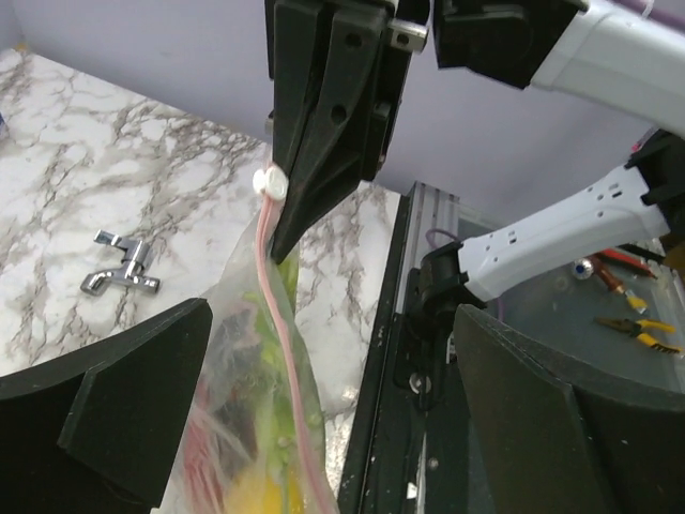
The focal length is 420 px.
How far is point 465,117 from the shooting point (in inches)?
26.92

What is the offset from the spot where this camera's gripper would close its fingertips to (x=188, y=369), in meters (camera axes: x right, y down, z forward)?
(-0.042, 0.015, -0.020)

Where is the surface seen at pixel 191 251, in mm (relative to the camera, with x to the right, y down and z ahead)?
(-213, -15, 576)

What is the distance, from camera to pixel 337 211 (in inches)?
27.71

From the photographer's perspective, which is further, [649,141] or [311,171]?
[649,141]

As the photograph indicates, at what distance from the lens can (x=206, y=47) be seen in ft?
2.23

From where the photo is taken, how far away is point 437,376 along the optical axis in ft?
1.85

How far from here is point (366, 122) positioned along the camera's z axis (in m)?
0.22

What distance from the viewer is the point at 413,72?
0.64 metres

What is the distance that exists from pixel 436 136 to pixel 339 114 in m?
0.56

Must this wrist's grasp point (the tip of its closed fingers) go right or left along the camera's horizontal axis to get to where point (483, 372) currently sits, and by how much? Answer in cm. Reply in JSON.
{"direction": "right", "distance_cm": 4.5}

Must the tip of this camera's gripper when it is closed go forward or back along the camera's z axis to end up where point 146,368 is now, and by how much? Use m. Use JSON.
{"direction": "back", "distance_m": 0.047}

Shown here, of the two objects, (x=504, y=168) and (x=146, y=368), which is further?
(x=504, y=168)

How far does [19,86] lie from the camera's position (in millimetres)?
662

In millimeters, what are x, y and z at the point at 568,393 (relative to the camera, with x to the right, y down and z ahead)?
(39, 23, 73)

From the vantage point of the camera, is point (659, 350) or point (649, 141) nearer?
point (649, 141)

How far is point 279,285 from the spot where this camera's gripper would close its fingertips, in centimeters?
7.7

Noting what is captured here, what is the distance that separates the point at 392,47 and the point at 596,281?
74.6 cm

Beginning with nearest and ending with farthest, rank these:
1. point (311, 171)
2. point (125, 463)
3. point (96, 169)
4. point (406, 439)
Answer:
point (125, 463)
point (311, 171)
point (406, 439)
point (96, 169)

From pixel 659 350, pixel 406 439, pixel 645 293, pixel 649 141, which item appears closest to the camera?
pixel 649 141

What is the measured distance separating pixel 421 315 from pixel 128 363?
48.3 centimetres

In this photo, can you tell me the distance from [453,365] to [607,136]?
43.8 centimetres

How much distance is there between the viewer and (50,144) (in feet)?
2.01

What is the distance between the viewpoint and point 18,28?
71.8cm

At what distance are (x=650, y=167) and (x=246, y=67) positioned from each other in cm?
59.4

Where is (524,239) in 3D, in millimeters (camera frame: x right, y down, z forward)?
(189, -24, 439)

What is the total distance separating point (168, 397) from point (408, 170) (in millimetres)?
721
